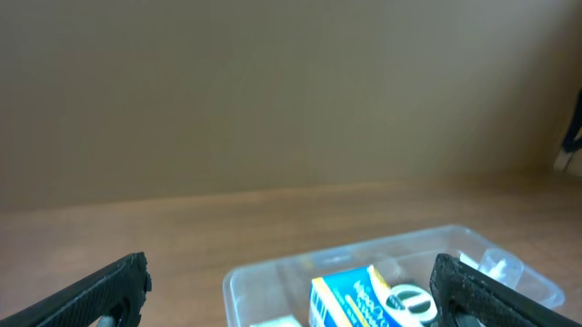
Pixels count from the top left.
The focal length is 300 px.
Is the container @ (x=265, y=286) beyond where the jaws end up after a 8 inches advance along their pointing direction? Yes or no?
no

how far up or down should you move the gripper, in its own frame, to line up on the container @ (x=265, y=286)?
7.3 inches down

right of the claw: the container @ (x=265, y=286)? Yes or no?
no

